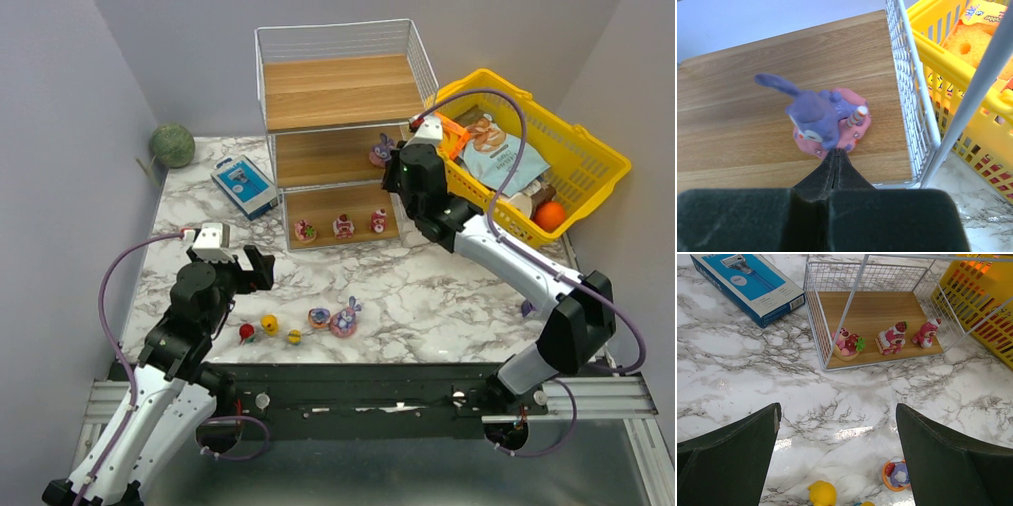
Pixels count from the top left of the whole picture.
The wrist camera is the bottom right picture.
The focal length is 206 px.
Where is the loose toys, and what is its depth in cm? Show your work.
Location: (822, 492)
Edges: (809, 492), (836, 492)
Size in the image = 836 - 809 = 27 px
Physical size: about 3.6 cm
Depth = focal length * physical size / size in the image = 206 * 3.6 / 27 = 27.5 cm
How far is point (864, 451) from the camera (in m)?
0.355
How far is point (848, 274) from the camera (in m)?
0.525
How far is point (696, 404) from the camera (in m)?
0.314
